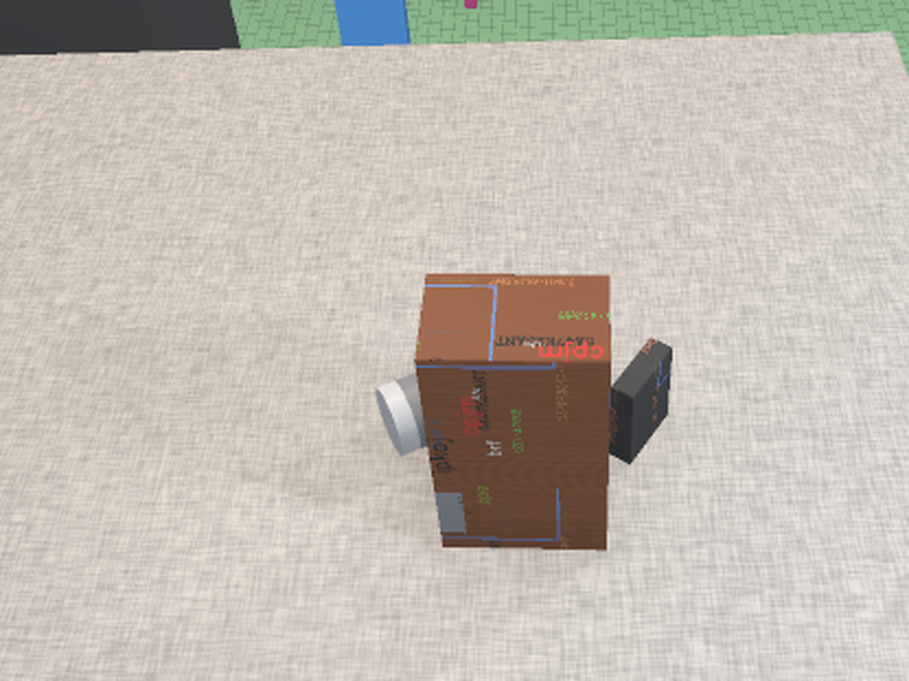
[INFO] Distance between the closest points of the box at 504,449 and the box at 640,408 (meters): 0.011m
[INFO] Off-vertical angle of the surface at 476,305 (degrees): 90 degrees
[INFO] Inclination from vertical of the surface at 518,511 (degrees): 0 degrees
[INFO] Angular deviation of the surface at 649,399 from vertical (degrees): 1 degree
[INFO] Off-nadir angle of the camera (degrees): 41 degrees
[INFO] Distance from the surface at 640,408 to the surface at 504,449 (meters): 0.142m
